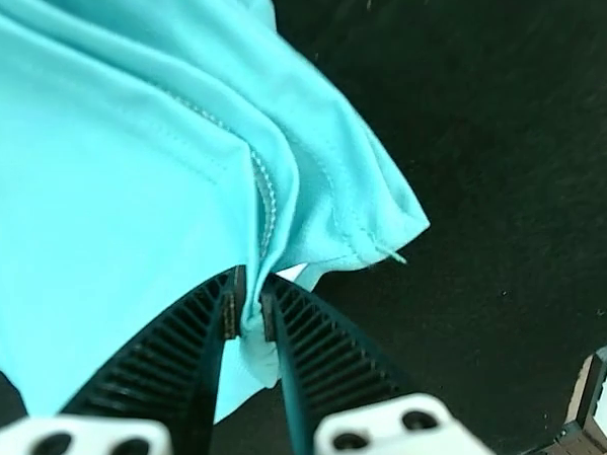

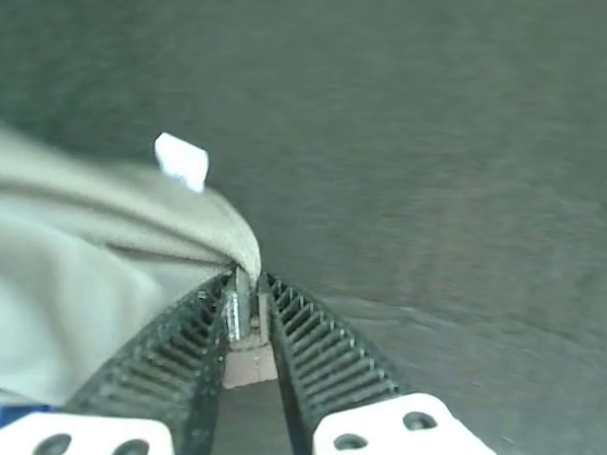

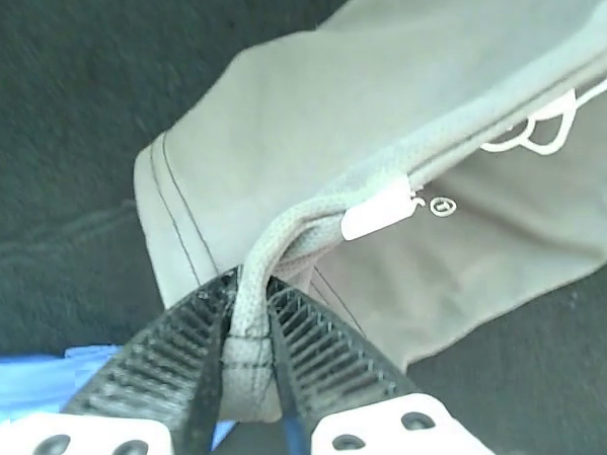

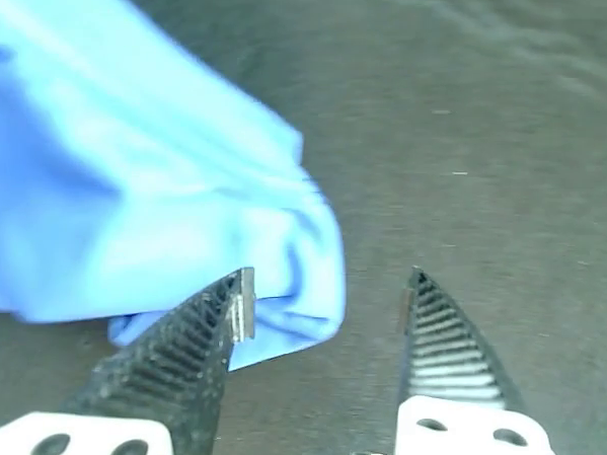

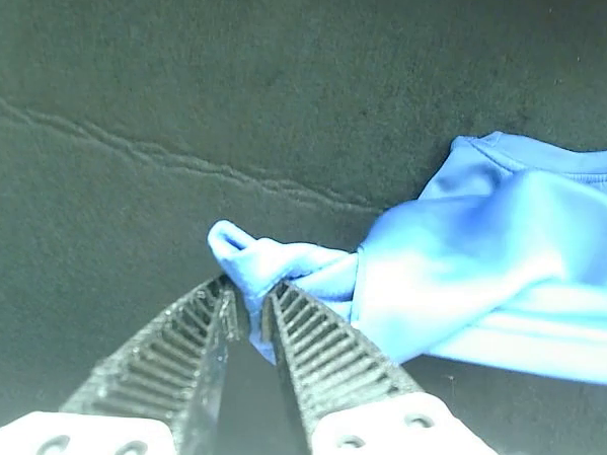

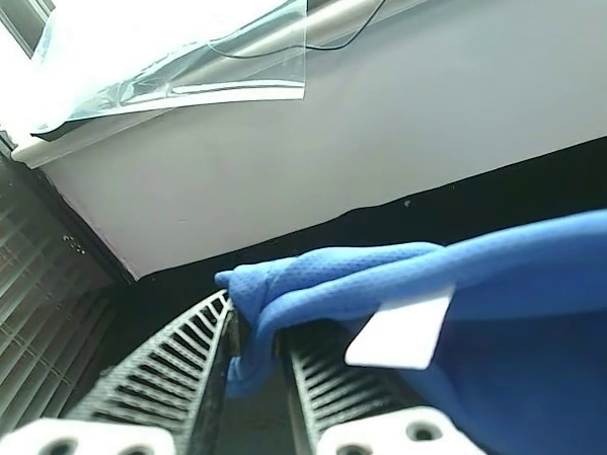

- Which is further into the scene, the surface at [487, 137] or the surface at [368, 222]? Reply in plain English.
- I'd go with the surface at [368, 222].
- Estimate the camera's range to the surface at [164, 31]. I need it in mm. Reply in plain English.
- Depth: 569 mm.
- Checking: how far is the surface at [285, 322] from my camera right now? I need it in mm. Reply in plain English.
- About 113 mm.
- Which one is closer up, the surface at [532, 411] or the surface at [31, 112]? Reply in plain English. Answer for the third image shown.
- The surface at [31, 112] is the nearer one.
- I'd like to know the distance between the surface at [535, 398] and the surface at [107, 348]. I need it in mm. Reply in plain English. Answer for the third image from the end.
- Best guess: 193 mm.
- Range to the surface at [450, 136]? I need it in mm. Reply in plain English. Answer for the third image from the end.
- About 160 mm.
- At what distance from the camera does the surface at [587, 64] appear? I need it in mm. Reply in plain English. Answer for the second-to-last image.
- Around 301 mm.
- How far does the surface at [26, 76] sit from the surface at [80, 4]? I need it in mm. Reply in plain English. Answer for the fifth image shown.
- Estimated: 57 mm.
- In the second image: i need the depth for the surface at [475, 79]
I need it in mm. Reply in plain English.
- I'd say 148 mm.
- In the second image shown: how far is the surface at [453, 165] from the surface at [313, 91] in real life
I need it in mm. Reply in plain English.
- Around 53 mm, point to point.
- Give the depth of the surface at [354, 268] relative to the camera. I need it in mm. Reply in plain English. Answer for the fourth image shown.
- Roughly 181 mm.
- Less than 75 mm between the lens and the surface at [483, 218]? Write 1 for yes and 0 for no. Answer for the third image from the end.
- 0
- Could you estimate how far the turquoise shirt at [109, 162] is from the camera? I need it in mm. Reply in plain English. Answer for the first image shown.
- That's 151 mm.
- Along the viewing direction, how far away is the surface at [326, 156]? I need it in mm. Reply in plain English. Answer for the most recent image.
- It's roughly 662 mm from the lens.
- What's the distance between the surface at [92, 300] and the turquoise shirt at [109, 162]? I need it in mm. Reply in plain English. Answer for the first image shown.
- Estimated: 57 mm.
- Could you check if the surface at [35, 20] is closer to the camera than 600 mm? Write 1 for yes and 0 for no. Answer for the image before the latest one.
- 1
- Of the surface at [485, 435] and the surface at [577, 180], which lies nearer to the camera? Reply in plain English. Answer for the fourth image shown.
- Should be the surface at [485, 435].
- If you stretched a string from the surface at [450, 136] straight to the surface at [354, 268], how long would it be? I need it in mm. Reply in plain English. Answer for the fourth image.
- Somewhere around 60 mm.
